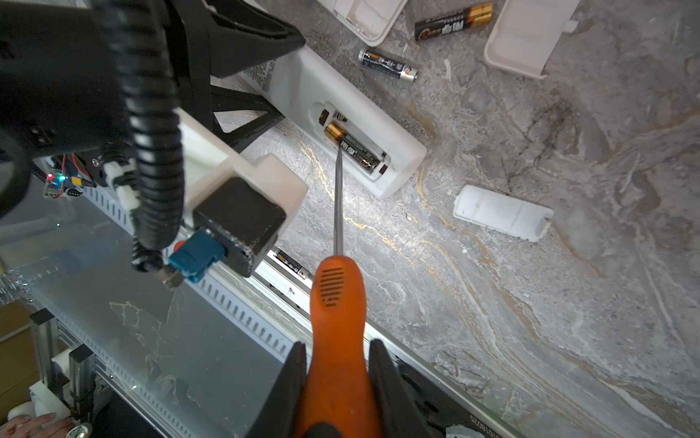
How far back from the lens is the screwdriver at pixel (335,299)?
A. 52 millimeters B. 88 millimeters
B
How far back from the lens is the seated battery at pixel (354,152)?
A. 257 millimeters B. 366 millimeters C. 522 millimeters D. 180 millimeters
D
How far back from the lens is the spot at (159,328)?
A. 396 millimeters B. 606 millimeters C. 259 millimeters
A
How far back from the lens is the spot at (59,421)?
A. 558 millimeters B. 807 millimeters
A
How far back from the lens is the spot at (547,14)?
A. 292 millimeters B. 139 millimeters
B
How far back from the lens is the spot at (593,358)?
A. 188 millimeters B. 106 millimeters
A
